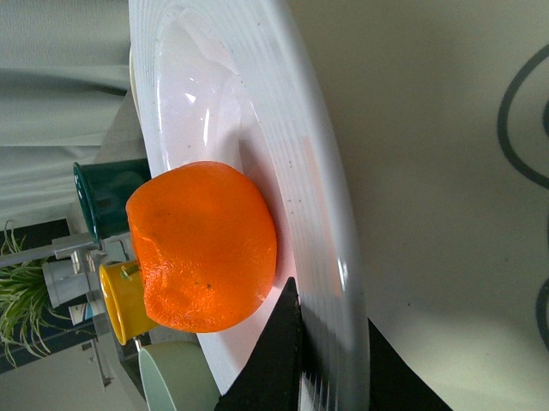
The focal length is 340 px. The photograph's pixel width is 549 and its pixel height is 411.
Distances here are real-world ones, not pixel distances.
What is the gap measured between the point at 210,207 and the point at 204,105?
0.07 m

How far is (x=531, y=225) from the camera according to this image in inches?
2.86

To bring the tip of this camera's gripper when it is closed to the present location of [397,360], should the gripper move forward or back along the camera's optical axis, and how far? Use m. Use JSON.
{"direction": "back", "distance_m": 0.032}

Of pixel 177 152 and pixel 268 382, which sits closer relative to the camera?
pixel 268 382

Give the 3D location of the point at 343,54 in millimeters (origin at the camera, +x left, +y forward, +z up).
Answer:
(-21, 105, 48)

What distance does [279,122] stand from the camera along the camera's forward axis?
0.213 ft

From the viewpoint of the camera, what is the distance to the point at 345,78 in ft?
0.35

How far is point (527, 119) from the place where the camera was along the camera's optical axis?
0.07 m

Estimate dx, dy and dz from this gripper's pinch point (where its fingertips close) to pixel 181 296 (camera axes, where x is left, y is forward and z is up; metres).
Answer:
(0.041, 0.020, -0.008)

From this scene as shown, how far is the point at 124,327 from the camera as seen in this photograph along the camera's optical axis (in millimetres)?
299

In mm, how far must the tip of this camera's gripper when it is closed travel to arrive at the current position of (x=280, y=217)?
43

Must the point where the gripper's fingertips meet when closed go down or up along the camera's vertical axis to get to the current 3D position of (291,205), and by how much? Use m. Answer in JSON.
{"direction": "up", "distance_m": 0.023}

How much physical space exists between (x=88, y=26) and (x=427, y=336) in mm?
287

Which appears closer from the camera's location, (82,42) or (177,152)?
(177,152)

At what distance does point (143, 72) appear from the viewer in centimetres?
18.0

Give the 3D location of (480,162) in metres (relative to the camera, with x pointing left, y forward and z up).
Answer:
(-0.047, 0.077, 0.011)

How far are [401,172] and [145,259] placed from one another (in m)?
0.09

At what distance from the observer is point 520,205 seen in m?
0.07

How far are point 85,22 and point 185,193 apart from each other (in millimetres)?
198

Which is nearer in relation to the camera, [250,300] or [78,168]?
[250,300]

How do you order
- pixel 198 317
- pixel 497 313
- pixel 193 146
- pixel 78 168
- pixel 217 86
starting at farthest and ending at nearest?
1. pixel 78 168
2. pixel 193 146
3. pixel 217 86
4. pixel 198 317
5. pixel 497 313

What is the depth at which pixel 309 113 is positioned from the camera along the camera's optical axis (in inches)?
2.20

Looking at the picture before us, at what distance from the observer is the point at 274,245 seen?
5.48 inches

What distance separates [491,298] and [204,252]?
0.09m

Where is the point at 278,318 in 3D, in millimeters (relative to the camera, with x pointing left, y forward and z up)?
(-1, 82, -26)

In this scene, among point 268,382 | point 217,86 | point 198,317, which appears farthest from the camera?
point 217,86

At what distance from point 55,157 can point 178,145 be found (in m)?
0.54
